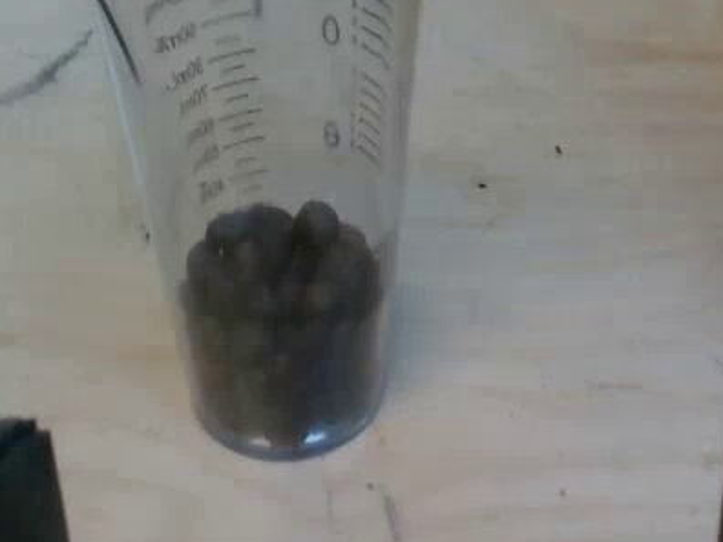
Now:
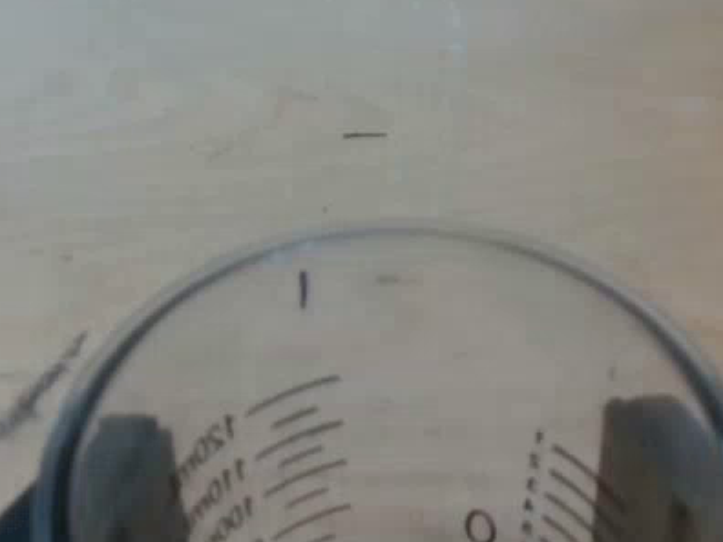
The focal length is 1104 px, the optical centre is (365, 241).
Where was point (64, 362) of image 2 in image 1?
[77, 48]
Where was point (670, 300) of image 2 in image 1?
[557, 13]
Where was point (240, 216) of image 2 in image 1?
out of view
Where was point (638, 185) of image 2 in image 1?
out of view
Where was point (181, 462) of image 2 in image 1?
out of view
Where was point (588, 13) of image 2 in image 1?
out of view
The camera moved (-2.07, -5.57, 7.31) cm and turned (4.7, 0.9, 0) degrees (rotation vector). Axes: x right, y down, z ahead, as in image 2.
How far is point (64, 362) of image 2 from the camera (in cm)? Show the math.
Match in image 1: (77, 48)
Lens distortion: small
With the camera's turn undone = (77, 48) rotated by (-4.7, -0.9, 0) degrees = (62, 140)
Disparity in y = 140 - 362 = -222 px
Pixels from centre = 140 - 241 = -101 px
Depth = (focal length * move down - pixels from centre * move ahead) / disparity = (1104 * (-5.57) - (-101) * 7.31) / (-222) = (-6149.28 - (-738.31)) / (-222) = -5410.97 / (-222) = 24.4 cm
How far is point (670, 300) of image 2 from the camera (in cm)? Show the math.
Match in image 1: (557, 13)
Lens distortion: small
With the camera's turn undone = (557, 13) rotated by (-4.7, -0.9, 0) degrees = (537, 107)
Disparity in y = 107 - 300 = -193 px
Pixels from centre = 107 - 241 = -134 px
Depth = (focal length * move down - pixels from centre * move ahead) / disparity = (1104 * (-5.57) - (-134) * 7.31) / (-193) = (-6149.28 - (-979.54)) / (-193) = -5169.74 / (-193) = 26.8 cm
